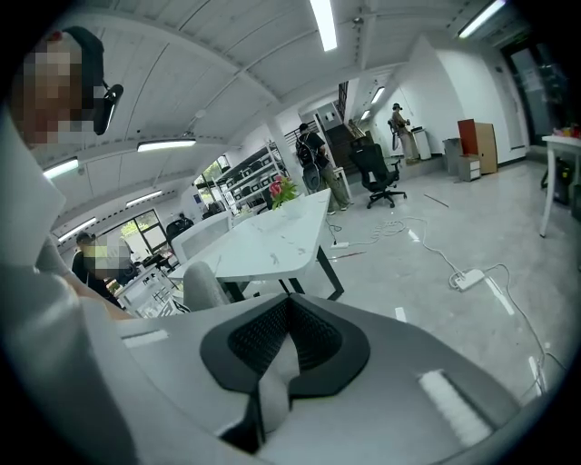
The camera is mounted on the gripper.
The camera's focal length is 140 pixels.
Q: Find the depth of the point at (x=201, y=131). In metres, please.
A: 2.45
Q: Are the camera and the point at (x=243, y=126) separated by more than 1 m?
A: yep
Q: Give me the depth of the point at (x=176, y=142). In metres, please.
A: 1.82
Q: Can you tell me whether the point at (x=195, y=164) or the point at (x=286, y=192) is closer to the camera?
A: point at (x=286, y=192)
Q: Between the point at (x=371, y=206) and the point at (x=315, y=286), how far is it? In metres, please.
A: 1.72
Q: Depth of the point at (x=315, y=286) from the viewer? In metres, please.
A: 1.13
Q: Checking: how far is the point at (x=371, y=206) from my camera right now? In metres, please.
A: 2.09
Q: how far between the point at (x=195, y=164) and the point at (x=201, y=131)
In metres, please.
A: 1.81
